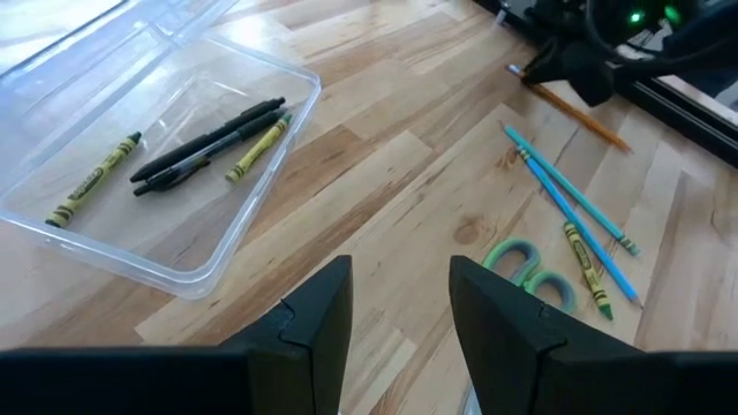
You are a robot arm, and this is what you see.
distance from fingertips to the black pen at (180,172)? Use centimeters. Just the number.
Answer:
22.3
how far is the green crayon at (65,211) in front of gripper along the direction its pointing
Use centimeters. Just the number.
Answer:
12.5
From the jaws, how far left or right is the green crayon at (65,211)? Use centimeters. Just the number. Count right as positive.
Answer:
-20.7
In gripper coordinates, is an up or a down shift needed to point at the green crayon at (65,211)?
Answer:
down
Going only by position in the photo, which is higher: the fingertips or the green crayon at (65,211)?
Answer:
the green crayon at (65,211)
